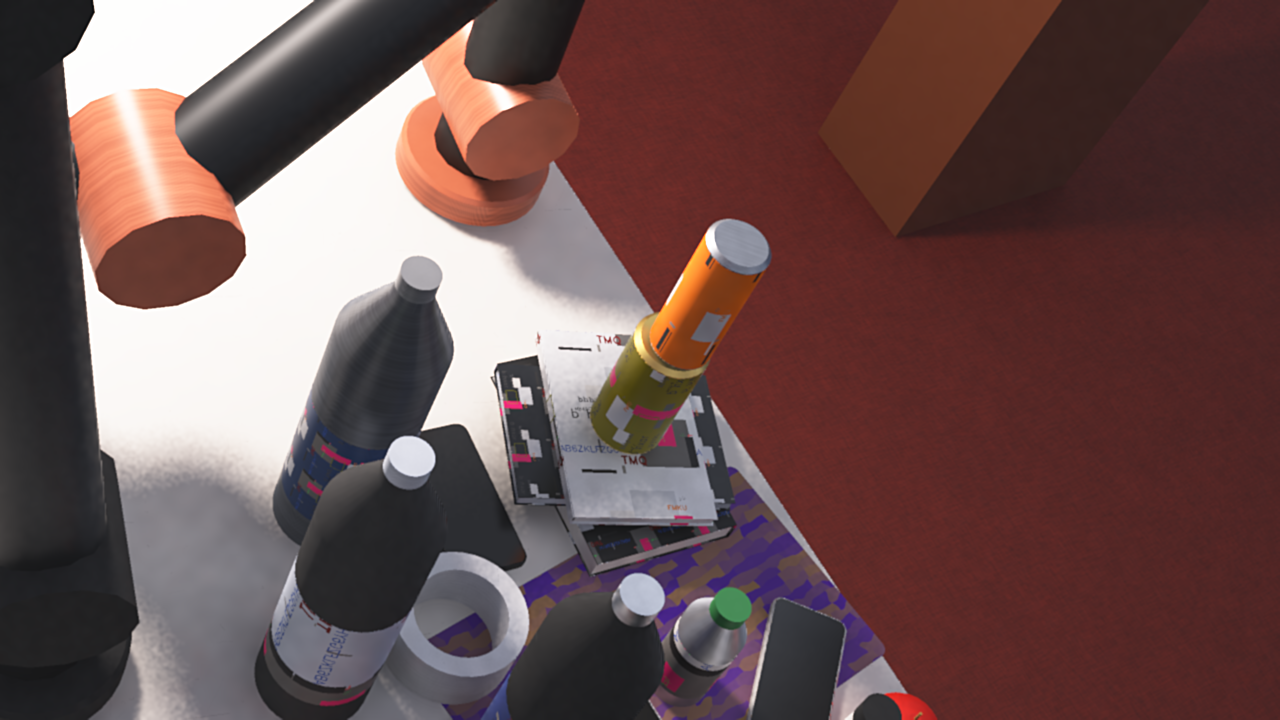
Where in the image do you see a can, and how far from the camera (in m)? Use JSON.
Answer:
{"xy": [640, 395], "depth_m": 1.509}

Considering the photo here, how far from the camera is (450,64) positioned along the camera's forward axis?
1650 mm

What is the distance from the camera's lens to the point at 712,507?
157.2cm

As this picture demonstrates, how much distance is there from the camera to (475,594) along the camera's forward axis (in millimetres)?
1471

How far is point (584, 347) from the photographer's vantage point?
5.336 ft

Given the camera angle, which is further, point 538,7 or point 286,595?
point 538,7

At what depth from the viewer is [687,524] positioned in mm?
1565

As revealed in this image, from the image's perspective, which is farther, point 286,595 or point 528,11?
point 528,11

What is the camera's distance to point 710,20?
3.175 metres

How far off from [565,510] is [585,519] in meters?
0.037

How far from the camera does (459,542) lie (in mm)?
1511

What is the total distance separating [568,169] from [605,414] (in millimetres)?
1347

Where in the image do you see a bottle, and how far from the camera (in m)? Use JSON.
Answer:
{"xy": [367, 387], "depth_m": 1.299}

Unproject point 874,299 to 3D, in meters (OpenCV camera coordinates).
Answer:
(0.368, -0.095, 2.914)

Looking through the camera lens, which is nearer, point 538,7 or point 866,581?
point 538,7

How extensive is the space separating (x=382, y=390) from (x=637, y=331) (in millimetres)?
270

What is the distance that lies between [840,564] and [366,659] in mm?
1364

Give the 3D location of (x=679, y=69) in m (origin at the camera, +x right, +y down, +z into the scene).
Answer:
(0.065, -0.481, 3.074)

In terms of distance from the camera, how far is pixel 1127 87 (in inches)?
118.74
